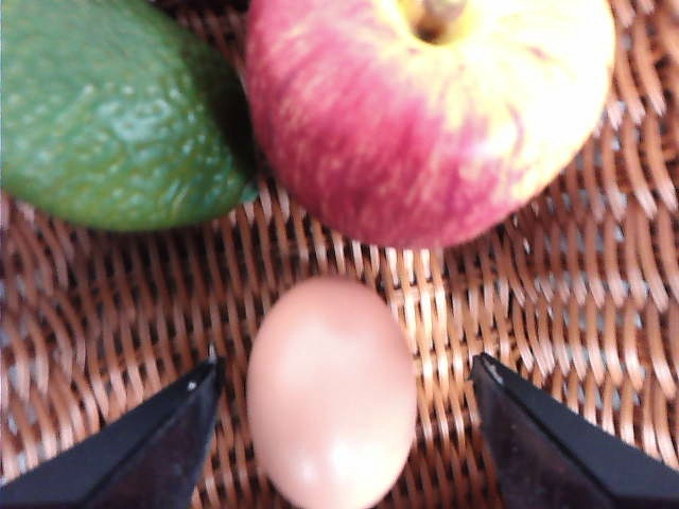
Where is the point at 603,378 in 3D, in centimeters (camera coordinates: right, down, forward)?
(6.7, 3.3, 12.9)

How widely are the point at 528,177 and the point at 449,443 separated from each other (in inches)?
3.99

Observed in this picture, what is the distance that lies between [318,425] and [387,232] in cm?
5.0

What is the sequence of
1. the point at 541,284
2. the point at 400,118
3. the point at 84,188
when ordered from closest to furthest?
the point at 400,118
the point at 84,188
the point at 541,284

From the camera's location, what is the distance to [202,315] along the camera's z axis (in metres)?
0.146

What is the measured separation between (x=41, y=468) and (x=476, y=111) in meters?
0.089

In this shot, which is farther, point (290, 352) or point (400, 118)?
point (290, 352)

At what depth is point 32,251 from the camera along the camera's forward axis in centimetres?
13.3

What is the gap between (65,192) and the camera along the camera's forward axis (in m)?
0.098

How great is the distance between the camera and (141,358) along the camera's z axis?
14.5 cm

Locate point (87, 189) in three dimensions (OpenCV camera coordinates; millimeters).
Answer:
(-54, -13, 98)

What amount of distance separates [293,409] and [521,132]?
0.078 m

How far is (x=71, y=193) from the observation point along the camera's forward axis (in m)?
0.098

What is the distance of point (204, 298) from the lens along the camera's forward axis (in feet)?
0.479

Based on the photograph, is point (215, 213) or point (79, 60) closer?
point (79, 60)

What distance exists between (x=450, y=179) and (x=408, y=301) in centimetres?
7.5

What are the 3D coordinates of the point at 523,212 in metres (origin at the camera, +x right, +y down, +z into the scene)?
(0.050, -0.012, 0.141)

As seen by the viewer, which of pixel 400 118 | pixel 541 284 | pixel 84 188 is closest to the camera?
pixel 400 118

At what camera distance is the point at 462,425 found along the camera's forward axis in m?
0.155

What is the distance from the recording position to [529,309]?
5.74 inches

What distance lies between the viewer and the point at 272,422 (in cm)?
11.5

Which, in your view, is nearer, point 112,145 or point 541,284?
point 112,145
